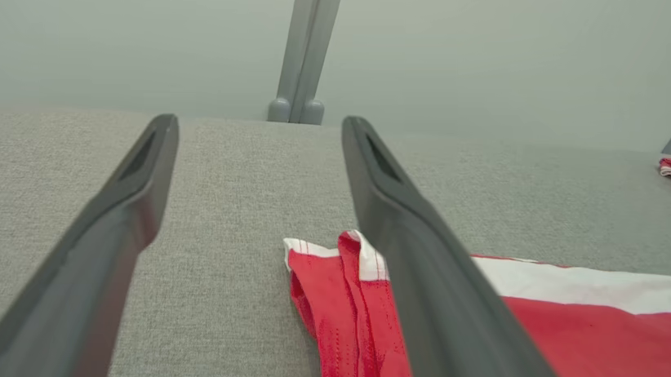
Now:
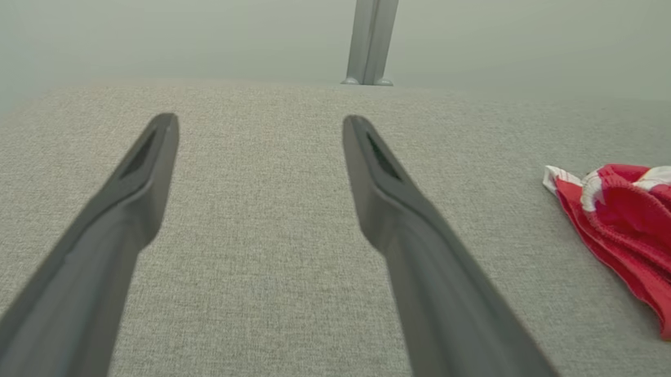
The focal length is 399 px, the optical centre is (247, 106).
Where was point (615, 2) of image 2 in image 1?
[541, 35]
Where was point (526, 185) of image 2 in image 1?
hidden
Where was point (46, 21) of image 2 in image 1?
out of view
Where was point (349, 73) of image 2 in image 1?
[281, 92]
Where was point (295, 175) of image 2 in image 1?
[207, 285]
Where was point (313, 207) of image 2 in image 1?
[229, 342]
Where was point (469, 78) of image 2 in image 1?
[400, 102]
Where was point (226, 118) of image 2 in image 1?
hidden
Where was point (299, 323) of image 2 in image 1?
out of view
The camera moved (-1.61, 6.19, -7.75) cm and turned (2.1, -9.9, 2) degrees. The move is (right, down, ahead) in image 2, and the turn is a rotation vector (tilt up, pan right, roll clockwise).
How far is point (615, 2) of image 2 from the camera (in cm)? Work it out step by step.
Match in image 1: (541, 35)
Lens distortion: too large to triangulate
Estimated depth ≈ 70.9 cm
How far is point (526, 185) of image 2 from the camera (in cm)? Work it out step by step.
Match in image 1: hidden, so can't triangulate
Estimated depth ≈ 30.4 cm
